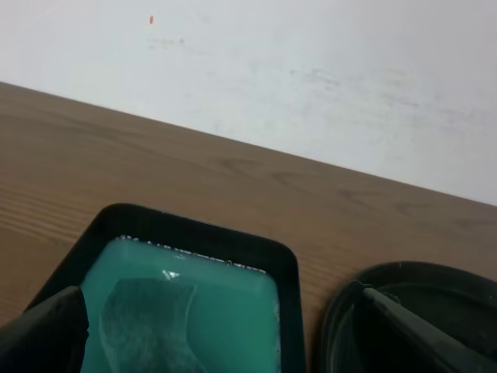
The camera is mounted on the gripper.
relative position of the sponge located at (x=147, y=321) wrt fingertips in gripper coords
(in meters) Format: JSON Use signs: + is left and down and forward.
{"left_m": 0.051, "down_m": 0.116, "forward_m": 0.099}
